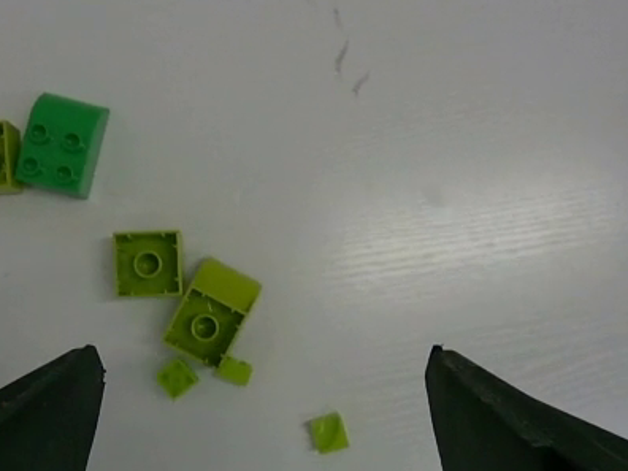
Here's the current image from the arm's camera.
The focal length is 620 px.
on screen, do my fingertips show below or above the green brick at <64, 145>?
Below.
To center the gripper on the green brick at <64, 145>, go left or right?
Left.
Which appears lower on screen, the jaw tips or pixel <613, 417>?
Pixel <613, 417>.
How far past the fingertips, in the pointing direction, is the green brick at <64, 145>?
0.157 m.
